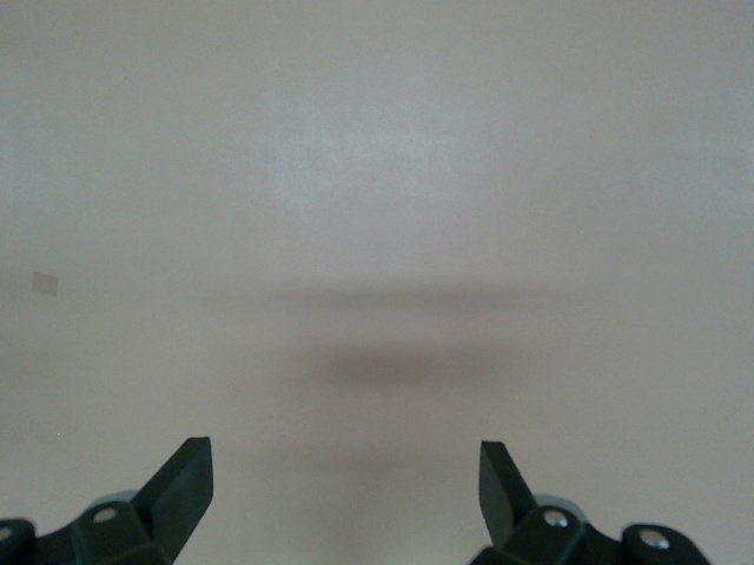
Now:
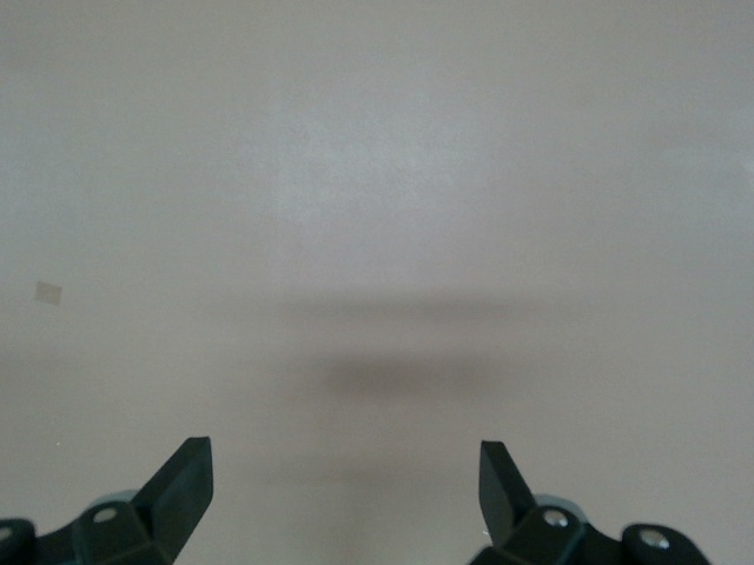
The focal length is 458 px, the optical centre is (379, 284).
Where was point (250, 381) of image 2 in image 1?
[249, 372]
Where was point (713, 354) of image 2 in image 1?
[717, 342]
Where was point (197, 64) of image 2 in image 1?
[191, 49]
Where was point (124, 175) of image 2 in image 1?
[119, 164]
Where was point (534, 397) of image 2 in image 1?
[536, 386]
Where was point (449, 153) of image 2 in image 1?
[448, 139]
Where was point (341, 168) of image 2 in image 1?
[338, 155]
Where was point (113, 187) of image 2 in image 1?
[108, 176]
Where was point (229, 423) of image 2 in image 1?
[228, 414]
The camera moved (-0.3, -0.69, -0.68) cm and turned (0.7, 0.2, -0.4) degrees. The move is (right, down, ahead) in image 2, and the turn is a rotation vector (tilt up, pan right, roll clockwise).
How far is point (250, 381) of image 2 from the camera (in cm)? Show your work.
In image 1: (249, 372)
Lens distortion: small
Corrected for the turn = (249, 372) rotated by (-0.7, -0.2, 0.4) degrees = (246, 377)
Disparity in x = 246 - 250 = -4 px, too small to triangulate
Estimated depth ≈ 56.1 cm
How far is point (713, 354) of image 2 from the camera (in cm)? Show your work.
In image 1: (717, 342)
Lens distortion: small
Corrected for the turn = (717, 342) rotated by (-0.7, -0.2, 0.4) degrees = (715, 350)
Disparity in y = 350 - 354 = -4 px, too small to triangulate
Estimated depth ≈ 55.7 cm
